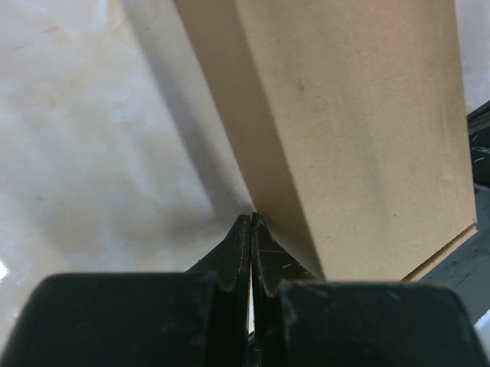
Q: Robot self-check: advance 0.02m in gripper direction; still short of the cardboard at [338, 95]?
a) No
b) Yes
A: a
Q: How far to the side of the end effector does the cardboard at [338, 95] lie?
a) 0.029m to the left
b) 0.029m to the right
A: b
